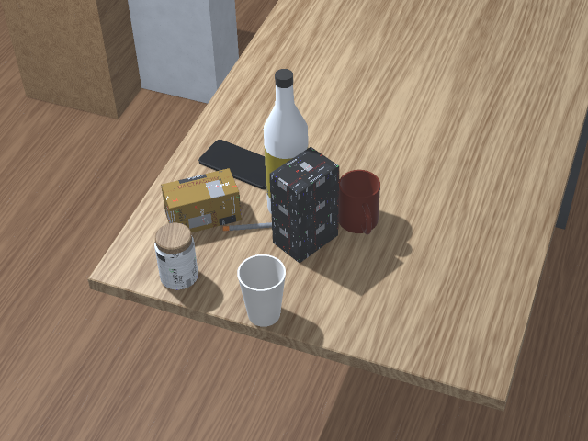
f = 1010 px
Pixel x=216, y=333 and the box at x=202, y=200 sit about 0.92 meters from each other.
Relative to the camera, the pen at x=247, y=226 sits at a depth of 1.81 meters.
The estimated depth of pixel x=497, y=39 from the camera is 2.20 meters.
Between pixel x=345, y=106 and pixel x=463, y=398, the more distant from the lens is pixel x=345, y=106.
